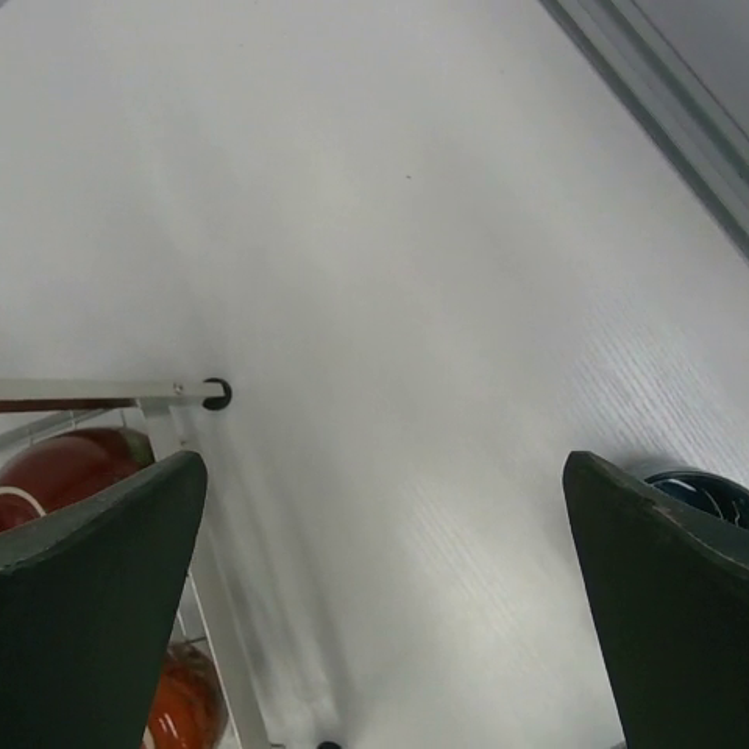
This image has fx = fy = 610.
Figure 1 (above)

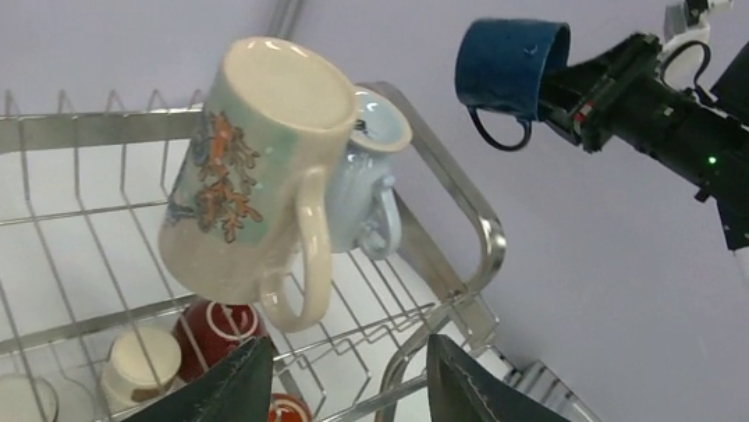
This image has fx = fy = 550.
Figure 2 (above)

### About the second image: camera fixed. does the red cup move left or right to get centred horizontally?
right

